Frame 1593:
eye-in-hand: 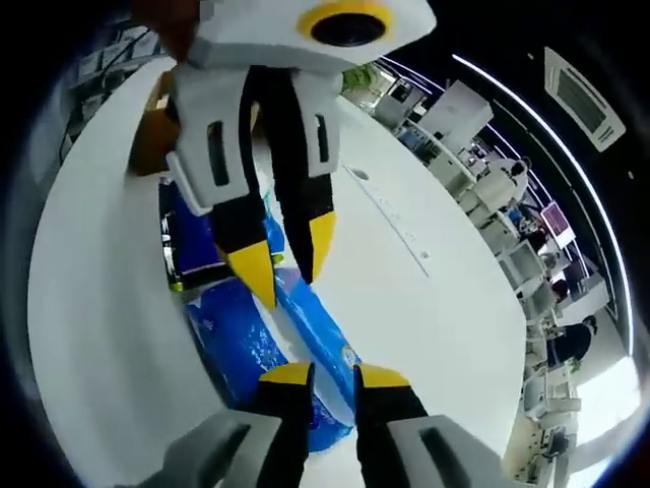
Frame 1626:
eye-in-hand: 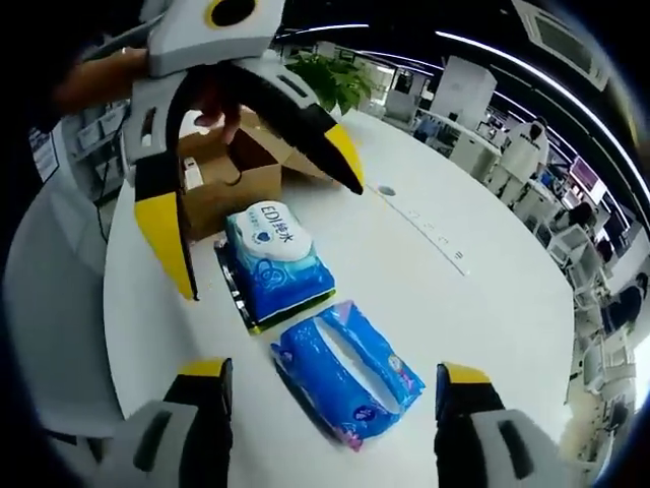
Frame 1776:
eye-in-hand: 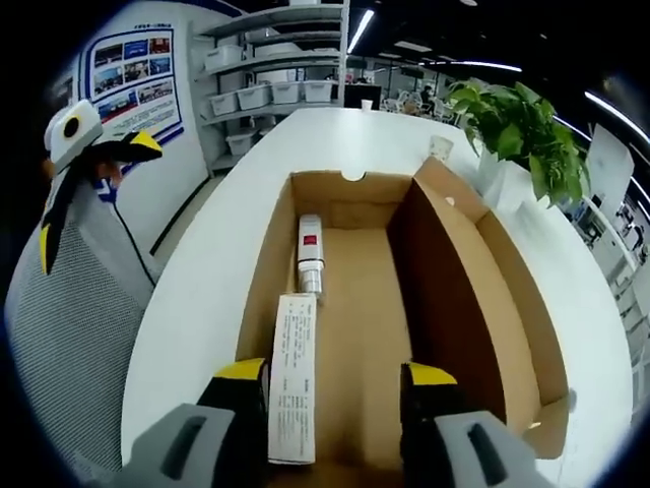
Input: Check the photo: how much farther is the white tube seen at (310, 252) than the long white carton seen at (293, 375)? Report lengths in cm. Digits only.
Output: 11.9
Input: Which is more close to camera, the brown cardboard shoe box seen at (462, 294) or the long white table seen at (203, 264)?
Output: brown cardboard shoe box
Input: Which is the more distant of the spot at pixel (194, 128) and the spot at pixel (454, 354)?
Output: spot at pixel (194, 128)
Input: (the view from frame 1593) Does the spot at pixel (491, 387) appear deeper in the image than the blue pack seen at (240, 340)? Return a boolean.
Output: true
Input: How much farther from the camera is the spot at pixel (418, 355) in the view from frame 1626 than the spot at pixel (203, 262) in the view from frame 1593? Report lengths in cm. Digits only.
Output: 8.9
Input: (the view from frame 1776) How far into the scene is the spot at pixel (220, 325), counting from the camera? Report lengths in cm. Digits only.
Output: 19.9
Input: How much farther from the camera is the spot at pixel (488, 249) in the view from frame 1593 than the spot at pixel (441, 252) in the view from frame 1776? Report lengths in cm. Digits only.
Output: 52.0
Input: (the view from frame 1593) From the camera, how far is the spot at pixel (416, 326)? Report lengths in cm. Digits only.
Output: 26.5
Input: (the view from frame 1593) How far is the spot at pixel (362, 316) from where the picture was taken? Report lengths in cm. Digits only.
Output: 23.2
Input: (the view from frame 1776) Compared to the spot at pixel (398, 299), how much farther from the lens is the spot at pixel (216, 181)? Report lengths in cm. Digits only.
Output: 173.0
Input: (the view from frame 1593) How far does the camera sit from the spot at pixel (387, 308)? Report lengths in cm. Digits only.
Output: 25.6
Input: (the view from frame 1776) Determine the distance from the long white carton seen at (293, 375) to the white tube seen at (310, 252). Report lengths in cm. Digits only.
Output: 14.1
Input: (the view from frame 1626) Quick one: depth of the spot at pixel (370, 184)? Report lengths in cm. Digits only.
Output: 46.6
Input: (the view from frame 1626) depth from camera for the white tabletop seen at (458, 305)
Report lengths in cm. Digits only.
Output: 29.9
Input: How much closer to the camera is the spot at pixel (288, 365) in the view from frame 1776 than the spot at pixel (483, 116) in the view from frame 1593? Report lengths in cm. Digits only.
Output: 320.3
